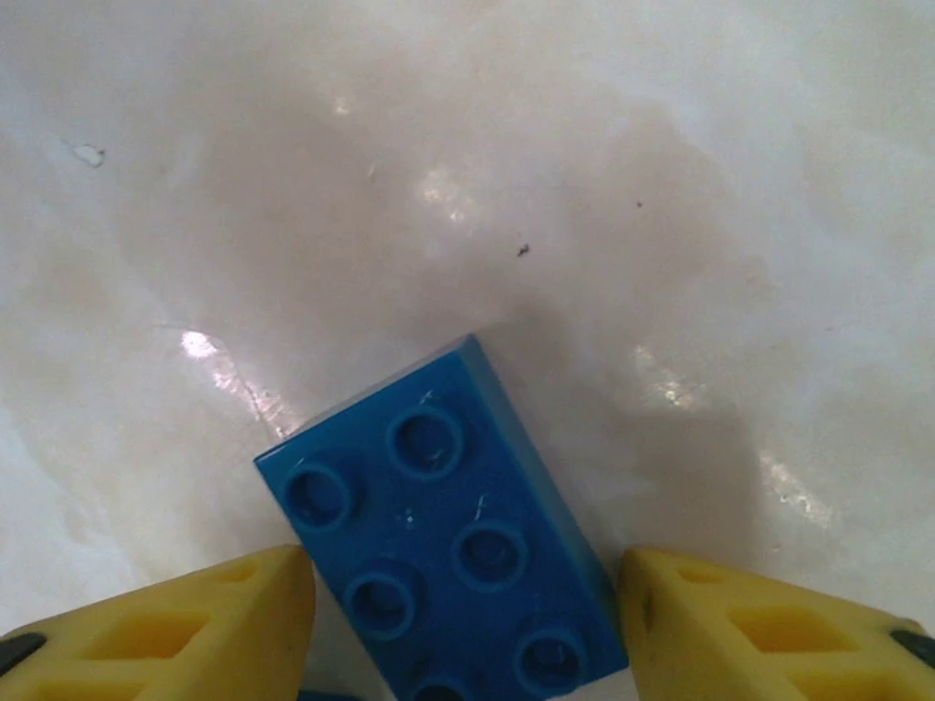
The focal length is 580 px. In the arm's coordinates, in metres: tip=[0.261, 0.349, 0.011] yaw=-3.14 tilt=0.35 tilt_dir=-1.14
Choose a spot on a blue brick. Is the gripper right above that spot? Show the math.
Blue brick: at (424, 504)
Going straight down, the gripper lands at: (471, 573)
Gap right in the image: about -0.004 m
Gap up in the image: about 0.019 m
Image right, in the arm's axes = (cos(yaw), sin(yaw)) = (cos(-3.14), sin(-3.14)) = (-1.000, -0.002)
Image up, in the arm's axes = (-sin(yaw), cos(yaw)) = (0.002, -1.000)
Move = gap right * image right + gap up * image up = -0.004 * (-1.000, -0.002) + 0.019 * (0.002, -1.000) = (0.004, -0.019) m
Goal = tip + move = (0.261, 0.349) + (0.004, -0.019) = (0.265, 0.330) m
Length of the move = sqrt(0.004^2 + (-0.019)^2) = 0.019 m
Lined up (within 0.02 m)? 0.019 < 0.02, so yes
